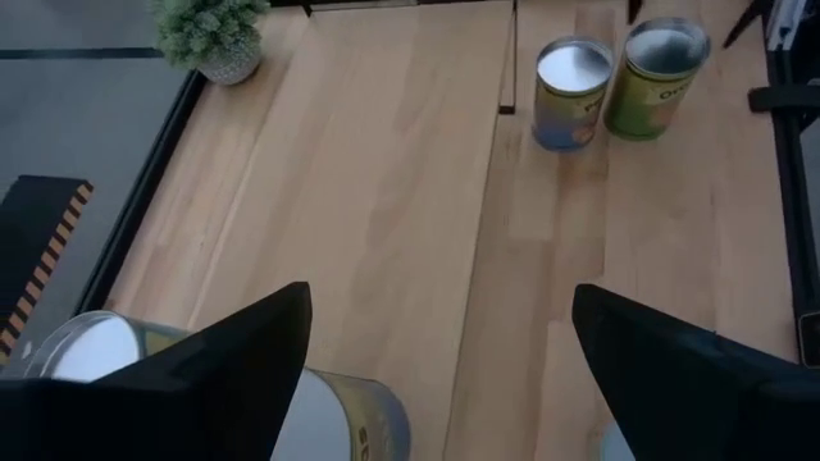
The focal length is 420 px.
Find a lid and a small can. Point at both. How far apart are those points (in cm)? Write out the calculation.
Lid: at (577, 58), depth ~ 38.1 cm
Small can: at (668, 42), depth ~ 36.3 cm
Difference across the image ~ 7.4 cm
Depth difference = 38.1 - 36.3 = 1.8 cm
Total distance = sqrt(difference across the image**2 + depth difference**2) = sqrt(7.4**2 + 1.8**2) = 7.6 cm
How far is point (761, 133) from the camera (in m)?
0.414
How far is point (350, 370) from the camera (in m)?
0.267
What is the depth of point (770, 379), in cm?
6.0
